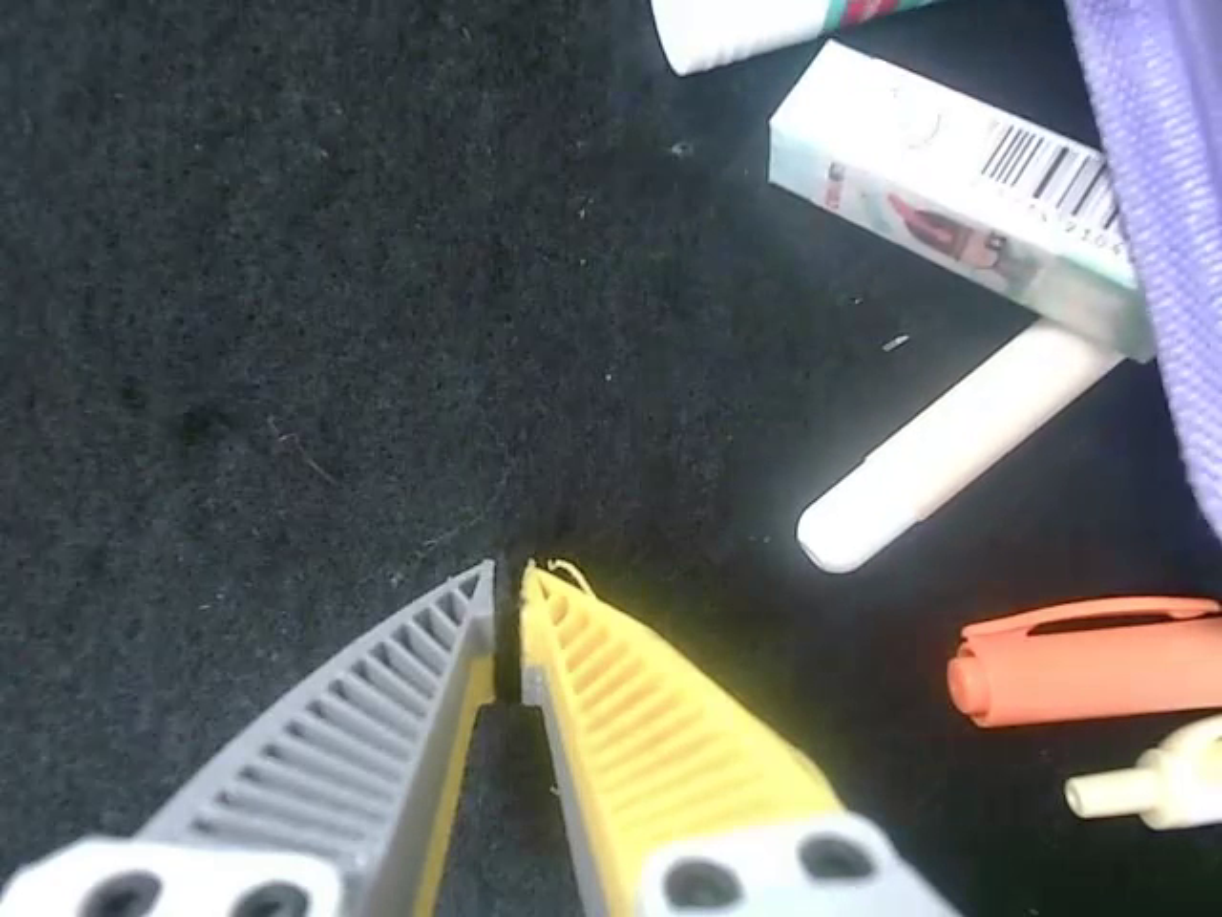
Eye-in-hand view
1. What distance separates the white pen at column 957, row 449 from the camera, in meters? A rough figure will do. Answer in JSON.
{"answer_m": 0.14}
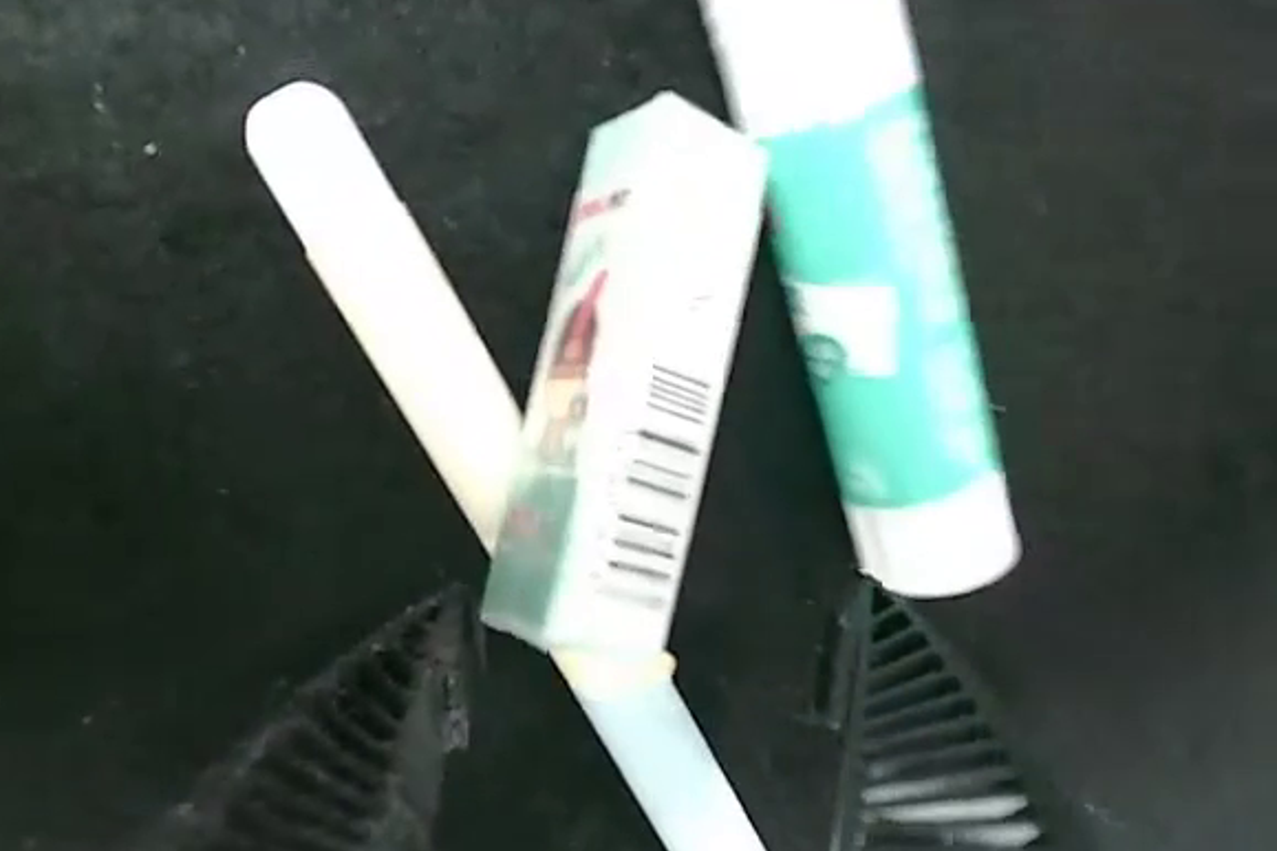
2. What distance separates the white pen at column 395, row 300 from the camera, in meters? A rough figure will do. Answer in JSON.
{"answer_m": 0.11}
